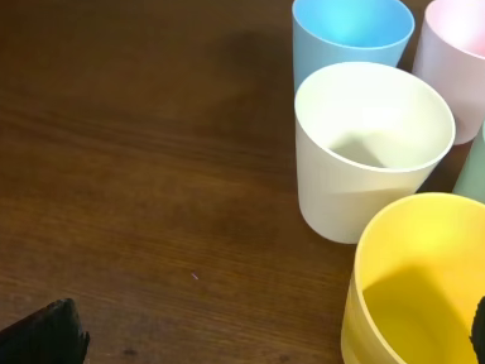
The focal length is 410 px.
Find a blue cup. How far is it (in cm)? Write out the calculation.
Location: (353, 22)
Edges: (293, 40), (410, 13)
Size in pixels = √((410 − 293)² + (40 − 13)²) = 120 px
Real size ≈ 7.7 cm
Depth = focal length × real size / size in pixels = 410 × 7.7 / 120 = 26.3 cm
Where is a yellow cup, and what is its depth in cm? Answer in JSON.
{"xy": [446, 253], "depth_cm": 18.6}
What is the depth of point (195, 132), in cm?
30.0
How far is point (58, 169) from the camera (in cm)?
27.0
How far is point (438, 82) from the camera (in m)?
0.26
